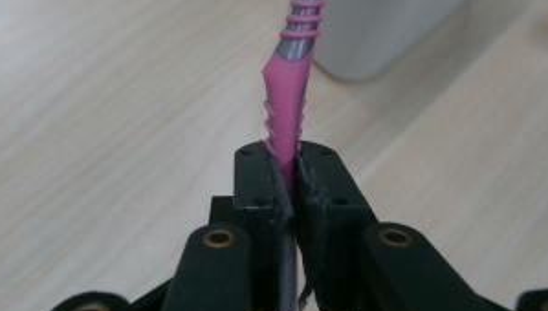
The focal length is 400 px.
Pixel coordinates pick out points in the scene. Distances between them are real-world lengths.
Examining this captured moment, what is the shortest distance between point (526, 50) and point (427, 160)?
0.117 m

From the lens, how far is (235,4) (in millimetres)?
271

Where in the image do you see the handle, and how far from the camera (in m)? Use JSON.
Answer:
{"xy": [284, 110], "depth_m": 0.092}

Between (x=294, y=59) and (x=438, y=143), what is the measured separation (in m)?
0.179

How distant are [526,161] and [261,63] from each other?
0.559 feet

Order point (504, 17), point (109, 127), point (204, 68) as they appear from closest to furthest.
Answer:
point (109, 127) < point (204, 68) < point (504, 17)

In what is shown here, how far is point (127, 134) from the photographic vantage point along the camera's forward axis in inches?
8.90

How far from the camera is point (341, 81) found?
0.254 metres

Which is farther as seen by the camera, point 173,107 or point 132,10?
point 132,10

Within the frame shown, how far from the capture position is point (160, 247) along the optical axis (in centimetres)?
20.4

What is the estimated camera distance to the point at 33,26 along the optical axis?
0.250 metres

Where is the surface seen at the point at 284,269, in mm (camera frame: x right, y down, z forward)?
(2, 26, 91)

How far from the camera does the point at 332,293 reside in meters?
0.077

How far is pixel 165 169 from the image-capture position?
220mm

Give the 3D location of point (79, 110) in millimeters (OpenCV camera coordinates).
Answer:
(-116, -27, 229)

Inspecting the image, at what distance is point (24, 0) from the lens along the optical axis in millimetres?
257

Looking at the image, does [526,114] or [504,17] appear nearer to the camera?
[526,114]

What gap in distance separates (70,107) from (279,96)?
0.609ft
